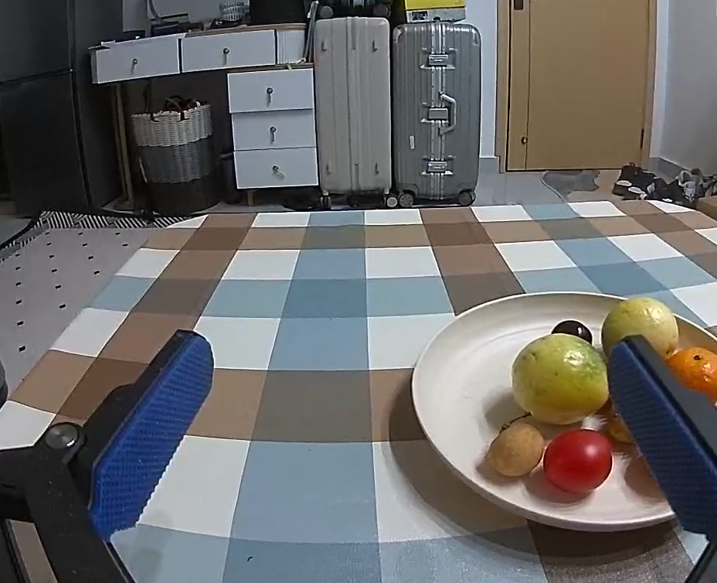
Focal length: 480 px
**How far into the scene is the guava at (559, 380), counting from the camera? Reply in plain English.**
Its depth is about 27.8 centimetres.

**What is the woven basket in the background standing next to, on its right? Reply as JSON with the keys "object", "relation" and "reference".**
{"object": "woven basket", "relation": "next to", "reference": "white chest of drawers"}

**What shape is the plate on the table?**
Round

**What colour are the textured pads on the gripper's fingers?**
The gripper's finger pads are blue.

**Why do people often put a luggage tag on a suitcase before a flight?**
A tag helps identify the owner if the suitcase gets lost or mixed up with another one.

